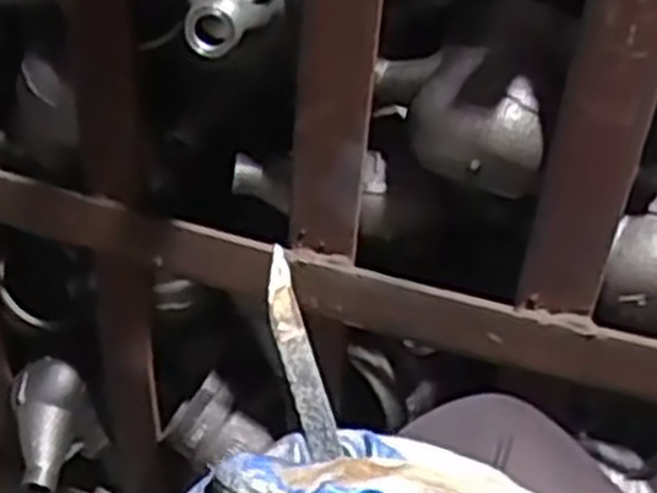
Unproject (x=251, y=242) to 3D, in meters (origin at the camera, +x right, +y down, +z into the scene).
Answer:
(-0.045, -0.002, 0.566)

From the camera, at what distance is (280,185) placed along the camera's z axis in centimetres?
55.9

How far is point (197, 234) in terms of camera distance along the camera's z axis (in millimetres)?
575

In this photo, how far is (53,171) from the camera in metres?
0.610

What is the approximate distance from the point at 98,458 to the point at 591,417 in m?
0.383

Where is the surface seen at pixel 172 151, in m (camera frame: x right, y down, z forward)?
(-0.092, -0.056, 0.571)

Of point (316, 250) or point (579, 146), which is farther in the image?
point (316, 250)

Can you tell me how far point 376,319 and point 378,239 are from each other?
46 millimetres

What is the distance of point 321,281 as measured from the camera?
1.840 ft

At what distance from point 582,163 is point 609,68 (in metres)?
0.052

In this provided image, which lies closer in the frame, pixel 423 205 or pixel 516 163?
pixel 516 163

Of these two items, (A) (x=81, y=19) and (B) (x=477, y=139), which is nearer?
(B) (x=477, y=139)

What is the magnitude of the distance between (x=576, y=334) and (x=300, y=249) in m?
0.157

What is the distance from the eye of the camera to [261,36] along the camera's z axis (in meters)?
0.497

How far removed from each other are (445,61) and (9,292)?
36.7 centimetres

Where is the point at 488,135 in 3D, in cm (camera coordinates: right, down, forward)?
(7.5, -5.2, 47.4)

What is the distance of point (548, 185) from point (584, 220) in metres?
0.025

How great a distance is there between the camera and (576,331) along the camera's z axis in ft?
1.722

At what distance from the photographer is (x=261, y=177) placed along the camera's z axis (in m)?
0.555

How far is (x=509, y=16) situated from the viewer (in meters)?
0.483

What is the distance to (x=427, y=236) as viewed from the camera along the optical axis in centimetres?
54.6
